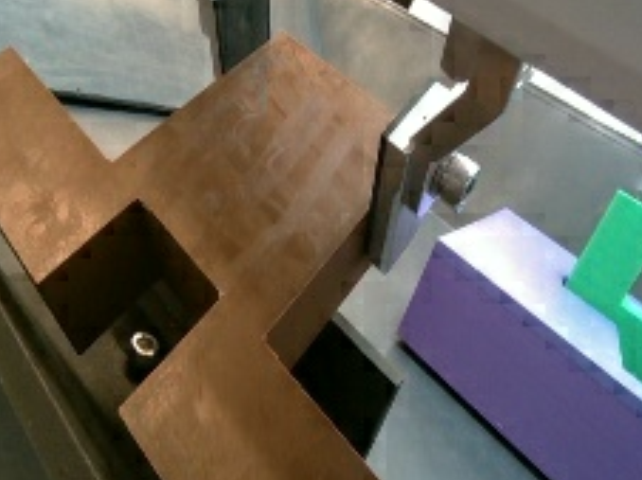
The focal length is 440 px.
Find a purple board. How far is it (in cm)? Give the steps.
Position in the image: (490, 311)
Endpoints: (513, 445), (614, 338)
Size in the image = sqrt((614 - 513)^2 + (445 - 338)^2) = 147 px
Physical size: about 7.6 cm
Distance from the camera = focal length * physical size / size in the image = 440 * 7.6 / 147 = 22.7 cm
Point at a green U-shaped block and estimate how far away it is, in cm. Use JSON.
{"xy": [626, 237], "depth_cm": 27.3}
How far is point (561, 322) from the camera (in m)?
0.227
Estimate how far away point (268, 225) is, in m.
0.119
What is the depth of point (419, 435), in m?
0.207
